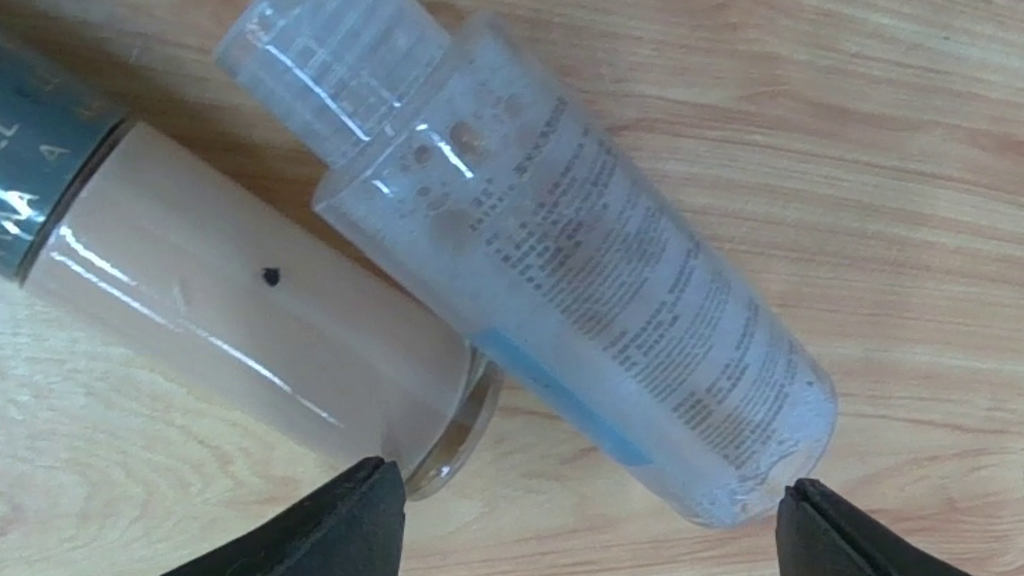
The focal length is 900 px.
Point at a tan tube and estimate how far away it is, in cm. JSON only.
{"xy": [237, 304], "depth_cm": 13.5}
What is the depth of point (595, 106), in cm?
16.6
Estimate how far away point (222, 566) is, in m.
0.102
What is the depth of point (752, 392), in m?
0.154
